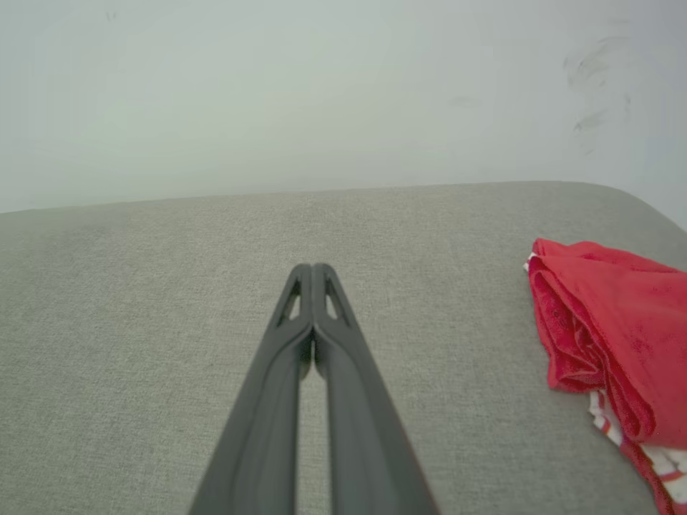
further back: the garment at (638,342) or the surface at (431,22) ... the surface at (431,22)
the surface at (454,276) ↔ the garment at (638,342) distance ... 13.3 cm
depth of the surface at (86,198) ... 71.2 cm
the surface at (514,316)-the surface at (658,41) closer to camera ... the surface at (514,316)
the surface at (238,305) depth (from camera) ... 29.6 cm
